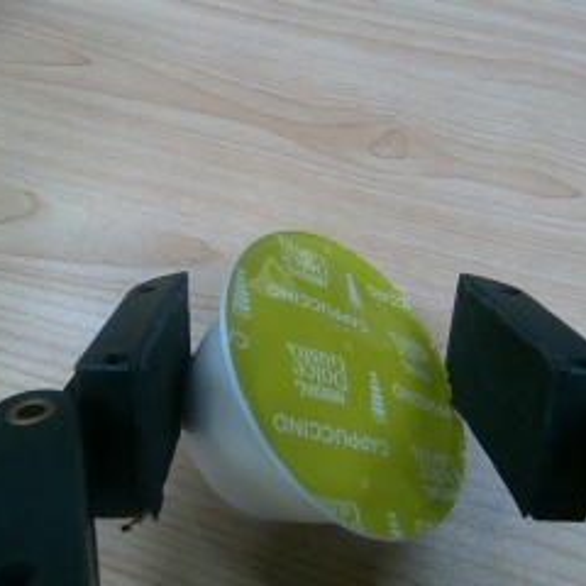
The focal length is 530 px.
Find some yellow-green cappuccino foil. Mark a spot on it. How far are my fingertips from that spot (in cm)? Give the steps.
Where the fingertips would meet: at (309, 323), depth ~ 11.2 cm
Yellow-green cappuccino foil: at (343, 377), depth ~ 8.2 cm
Ahead = object depth - fingertip depth = 8.2 - 11.2 = -3.0 cm
Right of the fingertips ~ 0.3 cm
Down from the fingertips ~ 0.7 cm
Distance = sqrt(ahead**2 + right**2 + down**2) = sqrt((-3.0)**2 + 0.3**2 + 0.7**2) = 3.1 cm
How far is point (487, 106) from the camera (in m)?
0.18
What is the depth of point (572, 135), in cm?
17.7
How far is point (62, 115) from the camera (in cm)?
16.5
